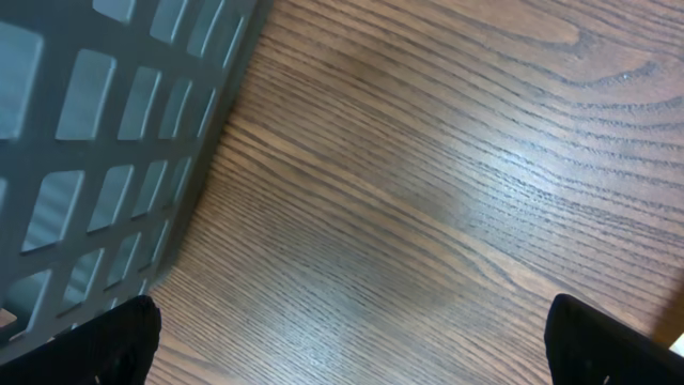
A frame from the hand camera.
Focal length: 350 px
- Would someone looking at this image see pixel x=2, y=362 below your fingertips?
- Yes.
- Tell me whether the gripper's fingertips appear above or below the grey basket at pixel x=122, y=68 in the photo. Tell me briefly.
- In the photo, the gripper's fingertips are below the grey basket at pixel x=122, y=68.
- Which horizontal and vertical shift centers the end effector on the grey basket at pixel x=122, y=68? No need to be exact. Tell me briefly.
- You'd go 78 millimeters to the left and 58 millimeters up.
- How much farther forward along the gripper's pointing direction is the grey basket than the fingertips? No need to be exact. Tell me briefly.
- Something like 58 millimeters.
